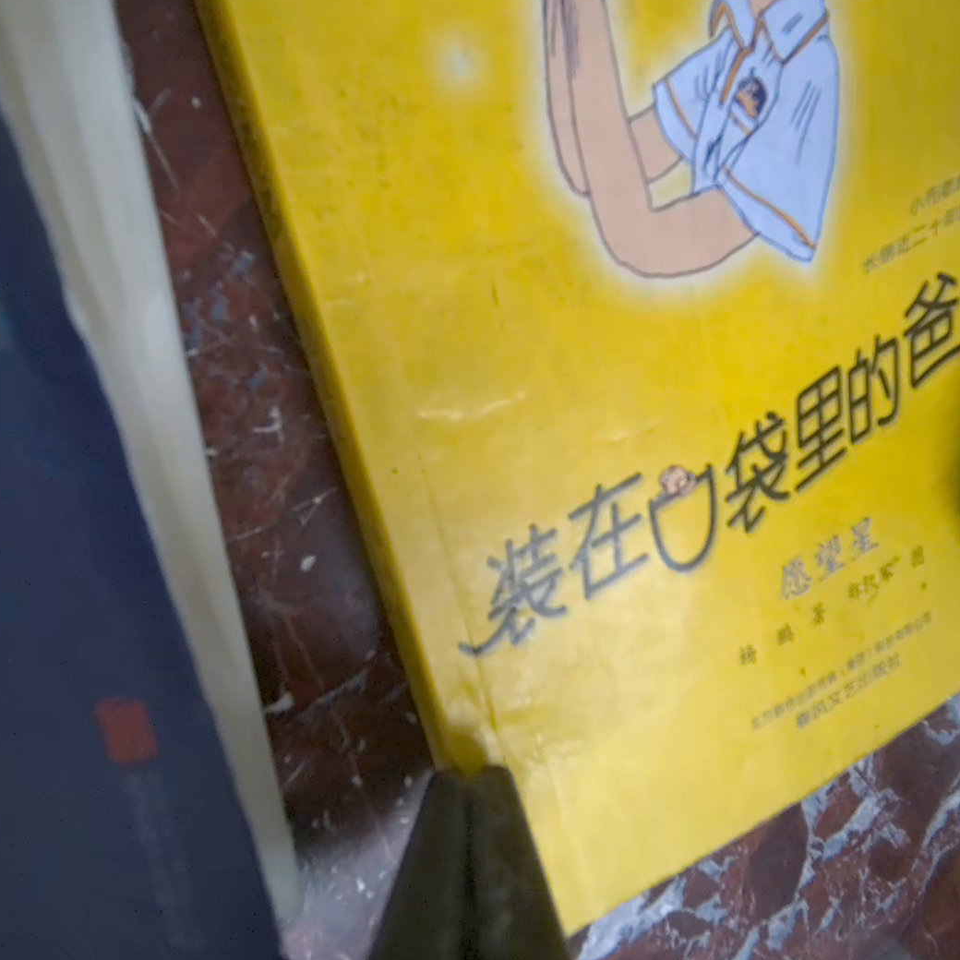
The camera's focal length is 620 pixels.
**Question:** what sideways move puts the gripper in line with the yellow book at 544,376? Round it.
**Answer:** Right by 0.01 metres

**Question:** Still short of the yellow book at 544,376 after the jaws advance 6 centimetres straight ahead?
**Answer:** No

